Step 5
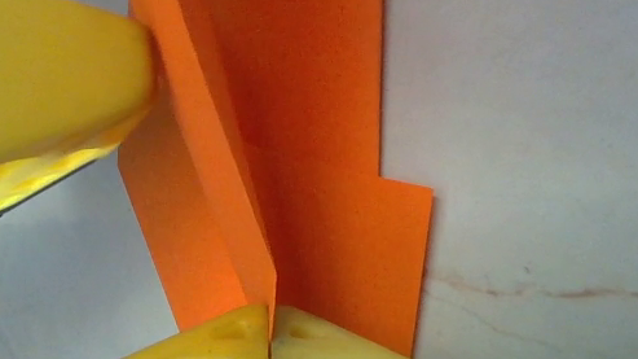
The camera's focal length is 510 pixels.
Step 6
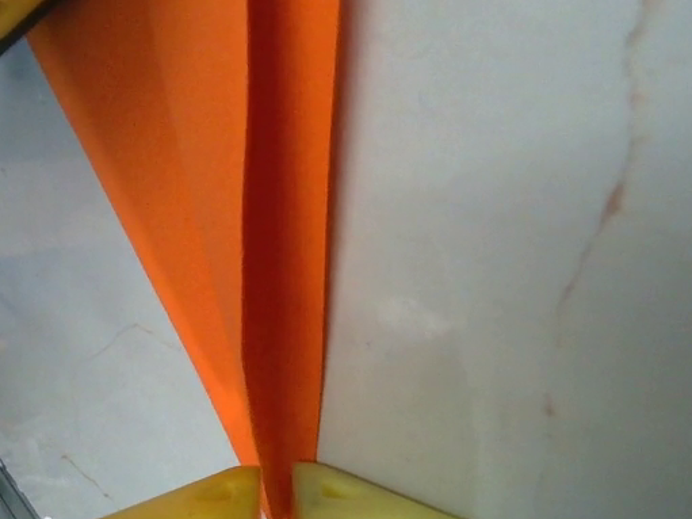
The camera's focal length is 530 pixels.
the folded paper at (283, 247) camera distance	79mm
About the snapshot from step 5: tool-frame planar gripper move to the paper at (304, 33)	Right: 6mm, up: 48mm
